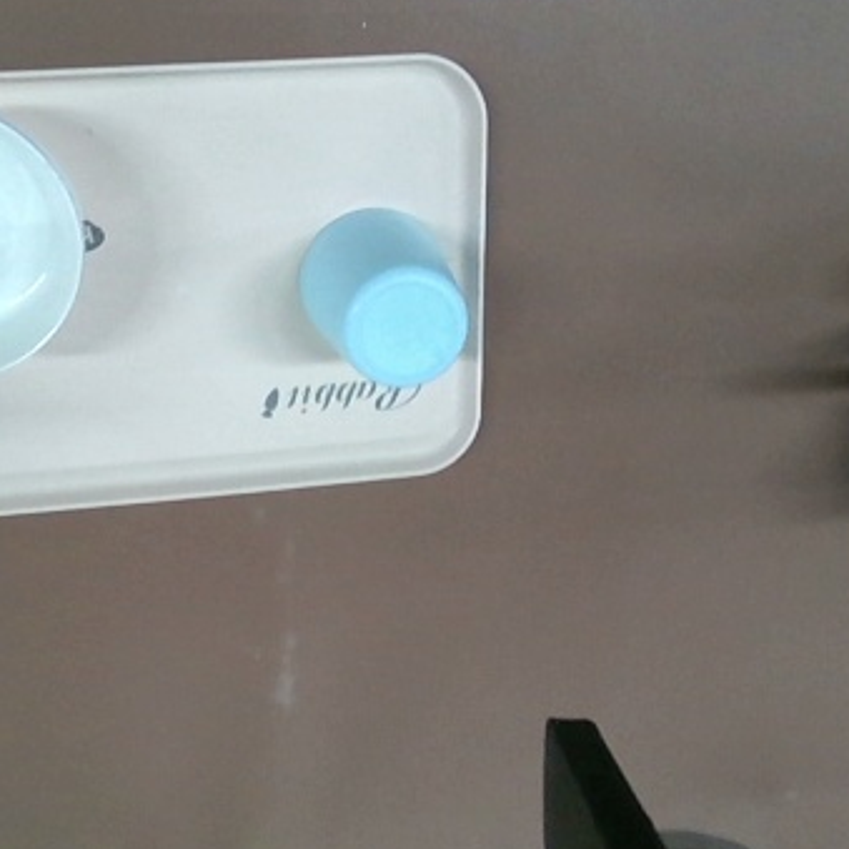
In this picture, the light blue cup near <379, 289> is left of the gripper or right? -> Right.
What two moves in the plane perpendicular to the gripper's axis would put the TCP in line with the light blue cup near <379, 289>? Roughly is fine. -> 0.03 m right and 0.08 m up.
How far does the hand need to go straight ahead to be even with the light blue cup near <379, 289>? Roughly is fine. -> Around 0.25 m.
